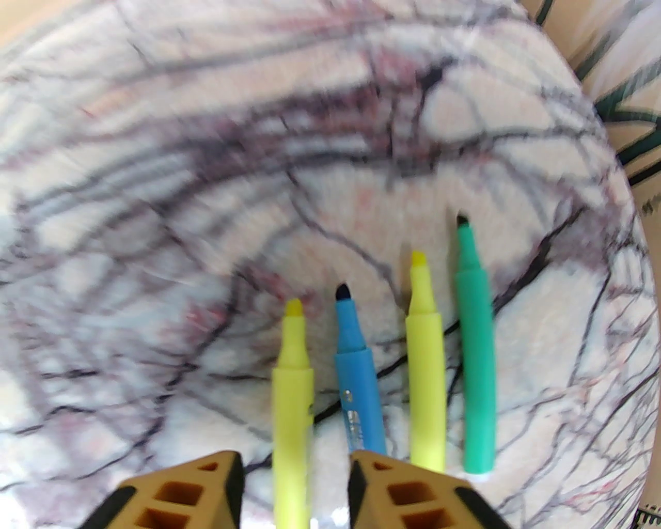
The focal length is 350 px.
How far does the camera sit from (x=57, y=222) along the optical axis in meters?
0.14

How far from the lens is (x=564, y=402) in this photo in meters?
0.14

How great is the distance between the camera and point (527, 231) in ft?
0.50

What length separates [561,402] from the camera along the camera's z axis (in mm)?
135

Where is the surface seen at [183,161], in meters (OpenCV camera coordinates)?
(-0.052, -0.048, 0.146)

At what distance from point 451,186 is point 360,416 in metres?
0.11

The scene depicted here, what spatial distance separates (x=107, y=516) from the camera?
48 millimetres

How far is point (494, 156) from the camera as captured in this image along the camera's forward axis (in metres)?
0.16

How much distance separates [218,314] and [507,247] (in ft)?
0.46

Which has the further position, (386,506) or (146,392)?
(146,392)

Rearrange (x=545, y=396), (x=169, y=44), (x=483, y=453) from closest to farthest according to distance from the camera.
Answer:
(x=483, y=453), (x=545, y=396), (x=169, y=44)

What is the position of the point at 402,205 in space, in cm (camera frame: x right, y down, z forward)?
(4.7, -2.8, 14.8)

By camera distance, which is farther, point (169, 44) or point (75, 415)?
point (169, 44)

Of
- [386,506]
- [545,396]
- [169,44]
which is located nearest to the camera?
[386,506]

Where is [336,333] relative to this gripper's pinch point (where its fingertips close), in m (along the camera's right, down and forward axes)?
(0.013, -0.023, 0.046)

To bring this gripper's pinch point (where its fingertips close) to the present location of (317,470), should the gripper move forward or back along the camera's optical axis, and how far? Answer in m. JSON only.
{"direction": "forward", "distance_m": 0.036}

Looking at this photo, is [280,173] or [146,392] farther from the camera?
[280,173]

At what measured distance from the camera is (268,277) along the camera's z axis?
13.9 centimetres

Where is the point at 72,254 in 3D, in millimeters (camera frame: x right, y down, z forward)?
(-105, -6, 136)

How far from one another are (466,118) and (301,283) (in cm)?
13.0

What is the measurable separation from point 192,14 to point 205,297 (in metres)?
0.18

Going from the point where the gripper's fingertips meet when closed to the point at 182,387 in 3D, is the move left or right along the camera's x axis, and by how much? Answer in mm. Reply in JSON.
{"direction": "left", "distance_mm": 49}

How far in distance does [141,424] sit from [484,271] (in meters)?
0.16

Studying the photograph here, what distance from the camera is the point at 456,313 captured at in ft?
0.46

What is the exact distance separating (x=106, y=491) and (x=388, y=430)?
134 millimetres

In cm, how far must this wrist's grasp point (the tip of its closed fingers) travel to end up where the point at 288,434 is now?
3.0

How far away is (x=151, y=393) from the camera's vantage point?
12.7 centimetres
